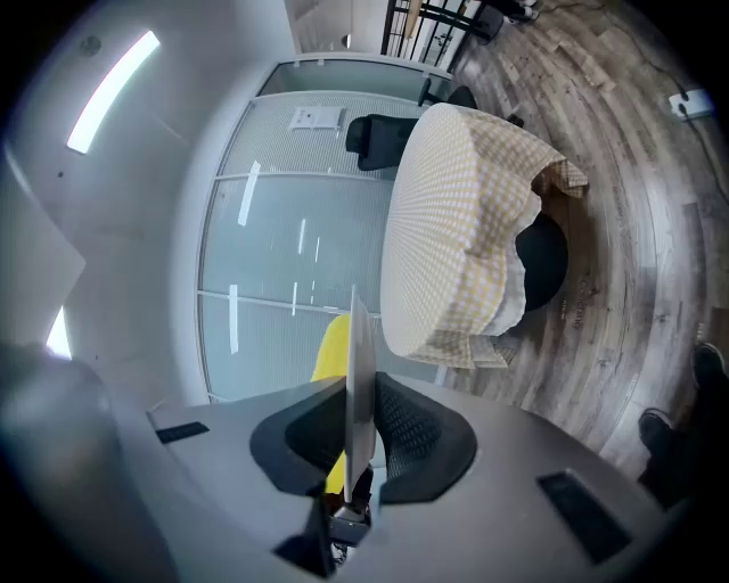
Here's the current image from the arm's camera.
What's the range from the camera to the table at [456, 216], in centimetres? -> It's about 29.0 cm away.
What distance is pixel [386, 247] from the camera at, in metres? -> Approximately 1.078 m.
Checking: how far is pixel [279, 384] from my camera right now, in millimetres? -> That's 1306 mm.
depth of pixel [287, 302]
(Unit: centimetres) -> Close to 127.2 cm.
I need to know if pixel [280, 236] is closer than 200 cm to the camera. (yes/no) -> Yes
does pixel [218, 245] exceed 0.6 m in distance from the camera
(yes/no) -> Yes
